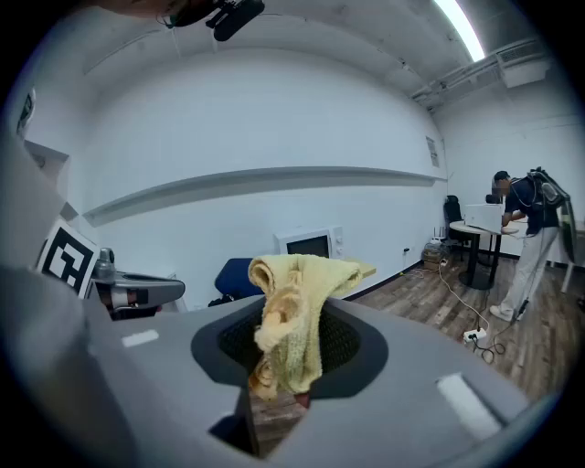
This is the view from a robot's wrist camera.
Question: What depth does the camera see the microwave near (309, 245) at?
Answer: around 0.849 meters

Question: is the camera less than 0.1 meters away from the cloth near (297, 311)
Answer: yes

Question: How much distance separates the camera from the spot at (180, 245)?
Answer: around 1.004 meters

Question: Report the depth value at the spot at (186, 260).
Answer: around 1.027 meters

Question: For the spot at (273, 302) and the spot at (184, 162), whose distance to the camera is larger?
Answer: the spot at (184, 162)

